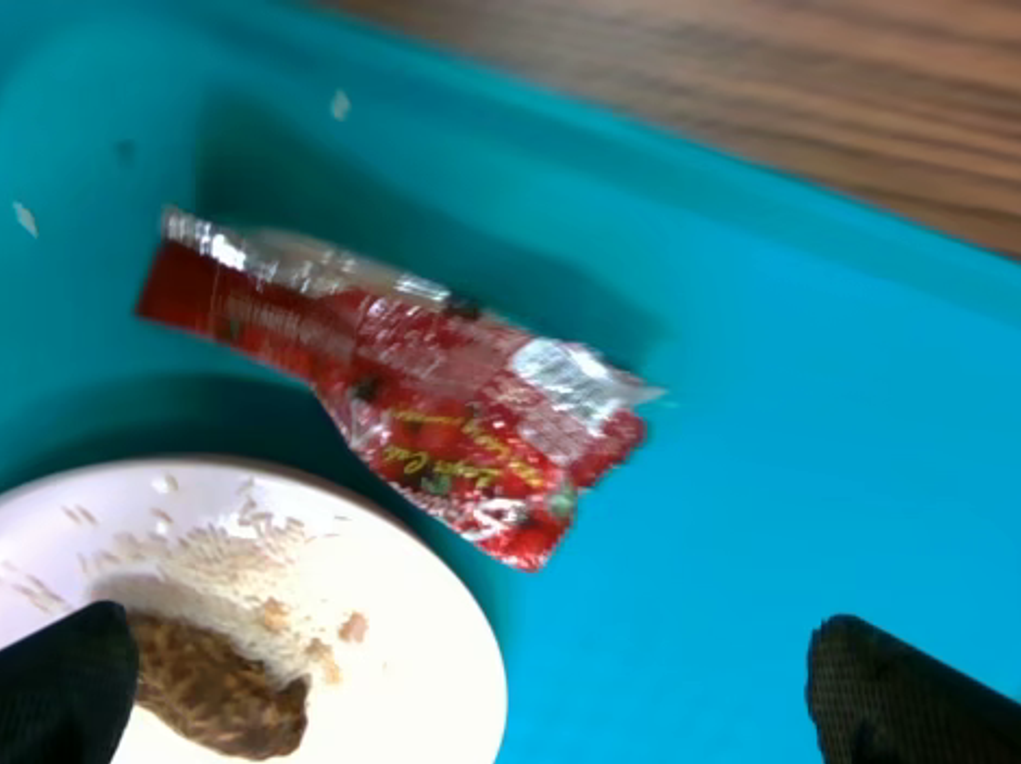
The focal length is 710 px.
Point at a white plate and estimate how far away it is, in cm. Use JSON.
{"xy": [35, 554], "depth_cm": 21.1}
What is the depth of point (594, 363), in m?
0.175
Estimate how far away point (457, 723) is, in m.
0.242
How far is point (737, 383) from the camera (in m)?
0.213
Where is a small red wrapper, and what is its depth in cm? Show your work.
Location: (481, 411)
Edge pixels: (165, 215), (592, 485)
Size in the image = √((592 - 165)² + (485 - 215)²) = 505 px
Physical size ≈ 12.3 cm
Distance from the camera = focal length · physical size / size in the image = 710 · 12.3 / 505 = 17.3 cm
